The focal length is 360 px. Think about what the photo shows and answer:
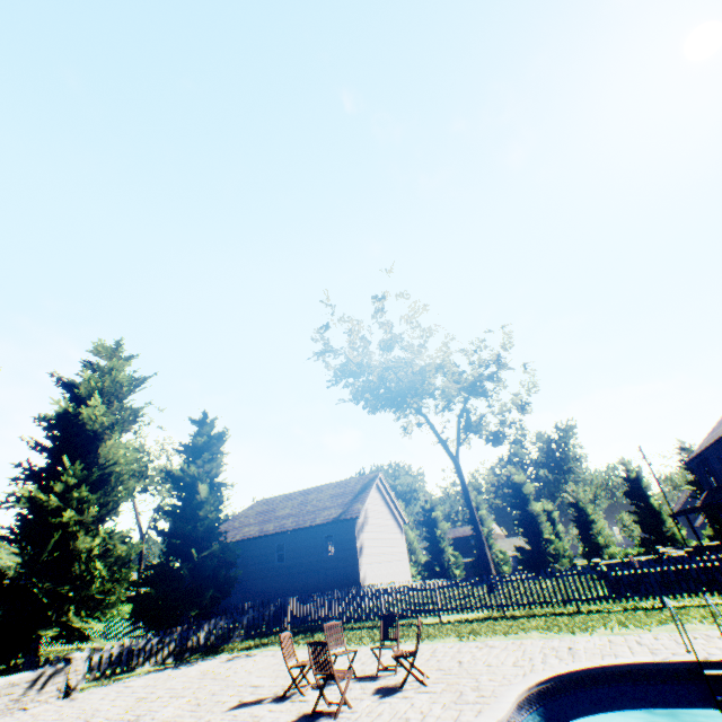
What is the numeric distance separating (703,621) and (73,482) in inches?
829

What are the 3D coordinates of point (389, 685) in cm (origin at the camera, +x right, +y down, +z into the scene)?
(61, 692, 770)

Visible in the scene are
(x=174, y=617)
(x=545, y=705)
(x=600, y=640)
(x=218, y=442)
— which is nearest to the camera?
(x=545, y=705)

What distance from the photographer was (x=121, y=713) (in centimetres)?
825

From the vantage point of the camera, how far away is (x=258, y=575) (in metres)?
31.5

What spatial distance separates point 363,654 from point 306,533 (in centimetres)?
2164

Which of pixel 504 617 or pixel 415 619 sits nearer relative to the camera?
pixel 504 617

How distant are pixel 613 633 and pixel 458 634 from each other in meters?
4.48

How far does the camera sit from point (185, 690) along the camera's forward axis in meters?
9.42

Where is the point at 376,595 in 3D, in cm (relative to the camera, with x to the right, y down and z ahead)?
(71, 1085, 1673)

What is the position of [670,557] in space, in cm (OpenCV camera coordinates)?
(1086, 690, 1266)

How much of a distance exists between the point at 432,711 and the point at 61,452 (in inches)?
686

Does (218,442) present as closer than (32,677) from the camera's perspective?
No

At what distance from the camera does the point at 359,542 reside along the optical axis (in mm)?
28922

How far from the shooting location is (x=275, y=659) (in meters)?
11.8

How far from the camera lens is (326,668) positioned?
6.78 m

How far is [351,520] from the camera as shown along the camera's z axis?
29.5 metres

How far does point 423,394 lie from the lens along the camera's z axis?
30922 millimetres

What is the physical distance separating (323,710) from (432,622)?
33.5ft

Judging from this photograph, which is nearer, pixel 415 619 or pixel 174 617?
pixel 415 619

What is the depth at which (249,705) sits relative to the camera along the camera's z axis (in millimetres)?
7609

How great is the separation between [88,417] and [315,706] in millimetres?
14241

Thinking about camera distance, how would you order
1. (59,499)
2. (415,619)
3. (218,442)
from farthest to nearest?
(218,442)
(415,619)
(59,499)
